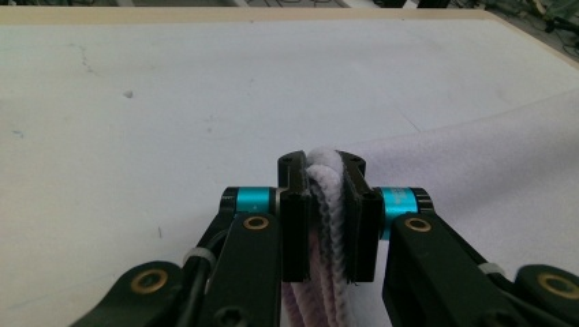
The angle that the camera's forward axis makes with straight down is 42°.
